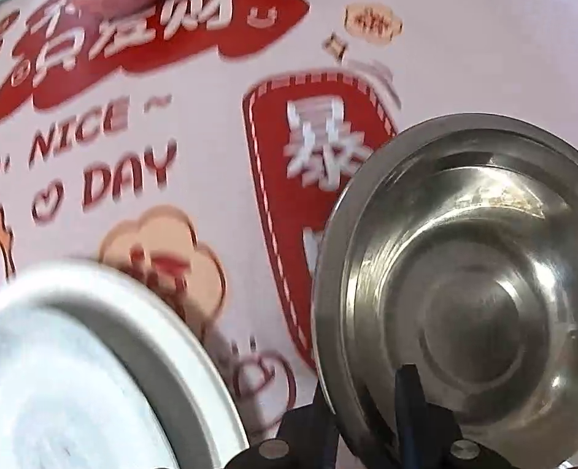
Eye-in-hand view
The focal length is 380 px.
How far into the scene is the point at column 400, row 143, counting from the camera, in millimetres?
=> 119
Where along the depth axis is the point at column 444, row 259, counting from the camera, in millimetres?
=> 154
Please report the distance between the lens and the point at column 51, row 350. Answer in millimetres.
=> 168
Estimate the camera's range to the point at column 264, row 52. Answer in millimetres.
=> 271
